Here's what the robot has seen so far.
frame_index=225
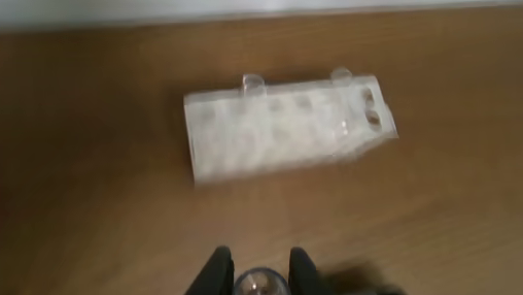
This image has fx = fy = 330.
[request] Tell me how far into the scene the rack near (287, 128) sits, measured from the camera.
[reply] The distance from the camera to the rack near (287, 128) comes out to 279 millimetres.
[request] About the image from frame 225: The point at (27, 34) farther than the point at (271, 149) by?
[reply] The additional distance from the camera to the point at (27, 34), beyond the point at (271, 149), is 74 millimetres.
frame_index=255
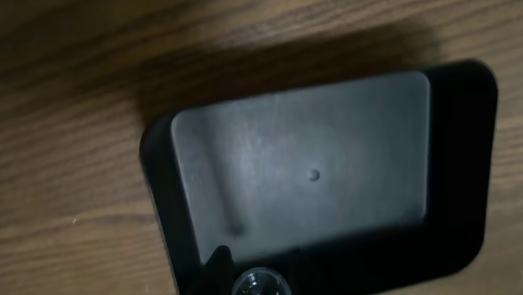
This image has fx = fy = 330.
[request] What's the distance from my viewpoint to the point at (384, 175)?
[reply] The estimated depth of the point at (384, 175) from the camera is 223 millimetres.
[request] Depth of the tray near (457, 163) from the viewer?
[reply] The picture puts the tray near (457, 163) at a depth of 205 millimetres.
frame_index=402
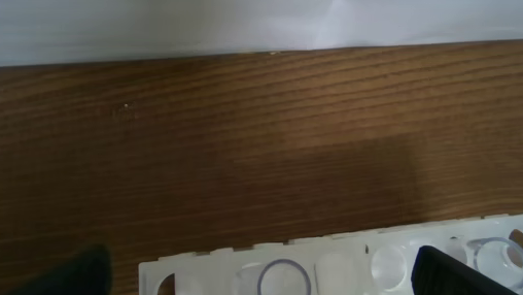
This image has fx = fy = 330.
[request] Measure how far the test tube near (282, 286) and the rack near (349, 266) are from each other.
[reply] The real-world distance between the test tube near (282, 286) and the rack near (349, 266) is approximately 29 millimetres.
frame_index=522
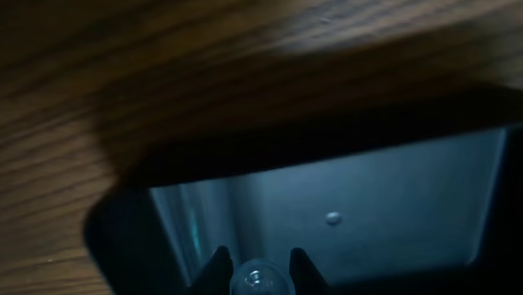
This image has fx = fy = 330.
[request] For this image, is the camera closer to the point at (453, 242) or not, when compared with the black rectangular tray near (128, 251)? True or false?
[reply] false
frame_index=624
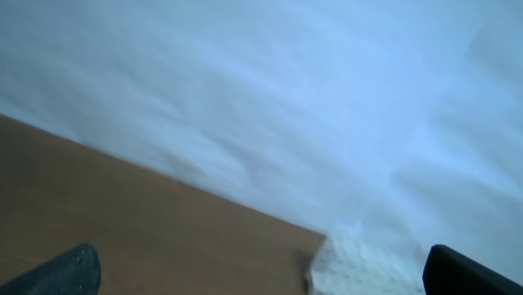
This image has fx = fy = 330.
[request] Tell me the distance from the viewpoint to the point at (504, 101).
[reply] Measured from the camera, the point at (504, 101) is 585 millimetres away.
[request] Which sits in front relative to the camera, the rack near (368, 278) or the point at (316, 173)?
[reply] Between the rack near (368, 278) and the point at (316, 173), the one that comes first in depth is the rack near (368, 278).
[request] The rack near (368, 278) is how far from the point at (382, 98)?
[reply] distance from the point at (382, 98) to the rack near (368, 278) is roughly 300 millimetres
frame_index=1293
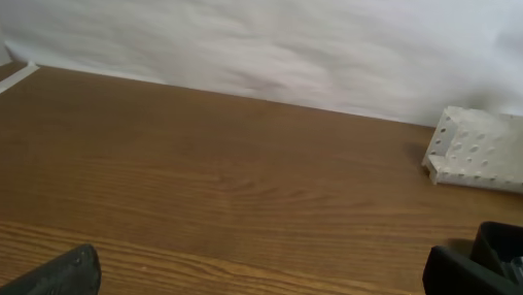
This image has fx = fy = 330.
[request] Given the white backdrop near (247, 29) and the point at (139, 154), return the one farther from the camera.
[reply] Of the white backdrop near (247, 29) and the point at (139, 154), the one farther from the camera is the white backdrop near (247, 29).
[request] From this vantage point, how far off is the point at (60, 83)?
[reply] Relative to the camera, the point at (60, 83) sits at a depth of 600 millimetres.
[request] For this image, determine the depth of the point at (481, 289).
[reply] The range from the camera to the point at (481, 289) is 73 millimetres.
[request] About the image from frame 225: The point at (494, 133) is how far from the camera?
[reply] The scene depth at the point at (494, 133) is 425 millimetres.
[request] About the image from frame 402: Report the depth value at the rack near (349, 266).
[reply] The distance between the lens and the rack near (349, 266) is 137 millimetres.
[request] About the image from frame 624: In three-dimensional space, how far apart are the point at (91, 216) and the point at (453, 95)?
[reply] The distance from the point at (91, 216) to the point at (453, 95) is 616 millimetres.
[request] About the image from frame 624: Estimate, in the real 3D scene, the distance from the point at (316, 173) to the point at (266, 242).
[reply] The estimated distance from the point at (266, 242) to the point at (316, 173) is 160 millimetres.
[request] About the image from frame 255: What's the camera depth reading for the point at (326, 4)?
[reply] The distance from the camera to the point at (326, 4) comes out to 185 millimetres.
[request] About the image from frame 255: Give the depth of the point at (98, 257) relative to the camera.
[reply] The distance from the camera to the point at (98, 257) is 205 millimetres.
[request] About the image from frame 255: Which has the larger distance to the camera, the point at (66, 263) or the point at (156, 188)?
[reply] As for the point at (66, 263) and the point at (156, 188), the farther away is the point at (66, 263).
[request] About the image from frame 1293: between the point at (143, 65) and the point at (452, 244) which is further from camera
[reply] Of the point at (143, 65) and the point at (452, 244), the more distant from the viewpoint is the point at (143, 65).
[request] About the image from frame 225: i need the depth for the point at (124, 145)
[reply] Seen from the camera, the point at (124, 145) lies at a depth of 337 millimetres.
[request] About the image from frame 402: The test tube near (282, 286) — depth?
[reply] The picture puts the test tube near (282, 286) at a depth of 133 millimetres.
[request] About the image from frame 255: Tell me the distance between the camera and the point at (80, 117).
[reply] The camera is separated from the point at (80, 117) by 179 millimetres.
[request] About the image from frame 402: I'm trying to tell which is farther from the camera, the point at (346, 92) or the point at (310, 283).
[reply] Of the point at (346, 92) and the point at (310, 283), the one farther from the camera is the point at (346, 92).
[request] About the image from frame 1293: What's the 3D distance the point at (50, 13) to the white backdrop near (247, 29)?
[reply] The straight-line distance between the point at (50, 13) and the white backdrop near (247, 29) is 372 millimetres.
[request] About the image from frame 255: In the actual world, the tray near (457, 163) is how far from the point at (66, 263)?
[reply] The actual distance between the tray near (457, 163) and the point at (66, 263) is close to 248 millimetres.
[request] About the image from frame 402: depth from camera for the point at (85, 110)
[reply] From the lens, the point at (85, 110) is about 238 millimetres away.
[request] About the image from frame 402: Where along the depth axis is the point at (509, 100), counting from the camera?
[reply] The distance from the camera to the point at (509, 100) comes out to 273 millimetres.
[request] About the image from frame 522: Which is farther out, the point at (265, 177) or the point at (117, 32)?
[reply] Comparing the point at (117, 32) and the point at (265, 177), the more distant object is the point at (265, 177).
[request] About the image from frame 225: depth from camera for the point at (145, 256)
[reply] Measured from the camera, the point at (145, 256) is 313 millimetres away.
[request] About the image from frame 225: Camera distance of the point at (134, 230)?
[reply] The point at (134, 230) lies at roughly 318 millimetres from the camera.
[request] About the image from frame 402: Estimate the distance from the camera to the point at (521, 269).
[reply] The distance from the camera to the point at (521, 269) comes out to 144 millimetres.
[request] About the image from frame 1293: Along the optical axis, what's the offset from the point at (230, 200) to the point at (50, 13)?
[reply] The depth offset of the point at (50, 13) relative to the point at (230, 200) is 231 millimetres.
